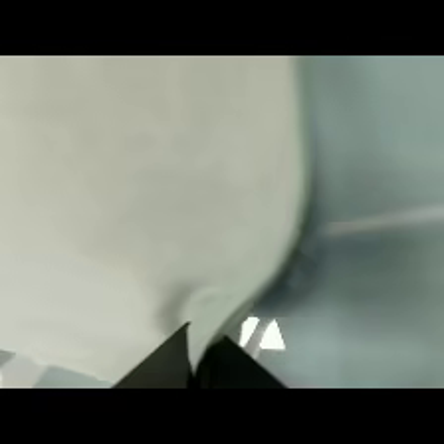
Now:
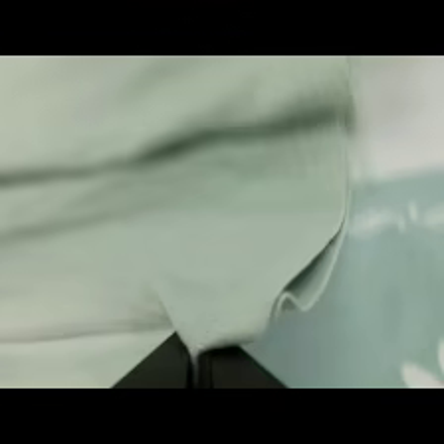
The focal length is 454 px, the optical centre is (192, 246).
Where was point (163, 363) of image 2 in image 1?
on the gripper
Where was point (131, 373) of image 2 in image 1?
on the gripper
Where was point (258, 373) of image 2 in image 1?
on the gripper
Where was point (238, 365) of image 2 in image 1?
on the gripper
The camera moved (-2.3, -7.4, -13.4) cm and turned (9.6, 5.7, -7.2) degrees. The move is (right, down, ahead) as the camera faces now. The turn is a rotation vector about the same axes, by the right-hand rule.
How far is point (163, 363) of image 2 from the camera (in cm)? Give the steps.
In image 1: it moves with the camera, so can't triangulate
Depth by eye ≈ 14.6 cm
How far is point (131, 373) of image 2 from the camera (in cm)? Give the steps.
In image 1: it moves with the camera, so can't triangulate
Depth by eye ≈ 14.1 cm
